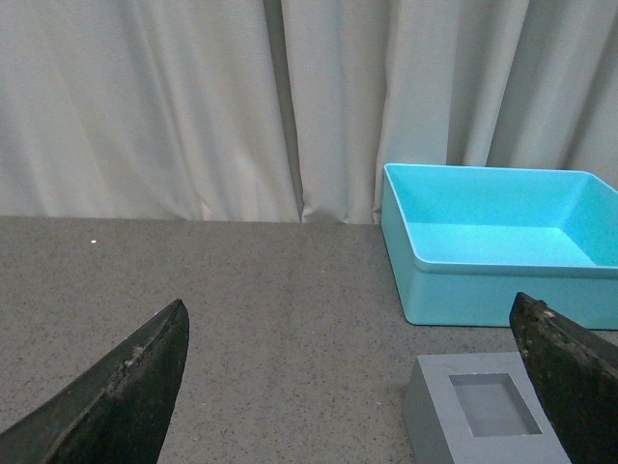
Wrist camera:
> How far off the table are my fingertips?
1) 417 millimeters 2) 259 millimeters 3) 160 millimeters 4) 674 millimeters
2) 259 millimeters
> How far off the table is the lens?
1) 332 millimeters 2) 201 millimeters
1) 332 millimeters
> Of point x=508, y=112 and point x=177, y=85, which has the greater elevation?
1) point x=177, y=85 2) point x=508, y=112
1) point x=177, y=85
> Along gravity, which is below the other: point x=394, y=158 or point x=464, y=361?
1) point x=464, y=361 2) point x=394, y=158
1) point x=464, y=361
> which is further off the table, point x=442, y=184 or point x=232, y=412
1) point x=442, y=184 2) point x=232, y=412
1) point x=442, y=184
